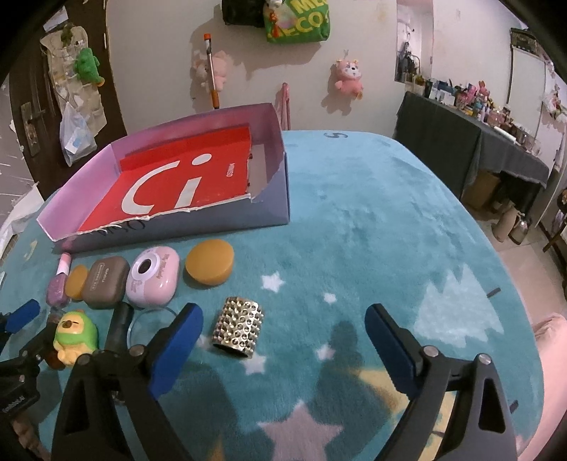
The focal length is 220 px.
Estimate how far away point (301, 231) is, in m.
0.18
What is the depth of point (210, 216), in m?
0.17
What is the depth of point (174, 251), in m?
0.15
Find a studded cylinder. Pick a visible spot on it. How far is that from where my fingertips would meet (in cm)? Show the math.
Where the fingertips would meet: at (285, 305), depth ≈ 12.9 cm
Studded cylinder: at (239, 327), depth ≈ 10.7 cm
Ahead = object depth − fingertip depth = 10.7 − 12.9 = -2.2 cm
Right of the fingertips ≈ -2.5 cm
Down from the fingertips ≈ 0.7 cm
Straight-line distance = √(ahead² + right² + down²) = √((-2.2)² + (-2.5)² + 0.7²) = 3.4 cm
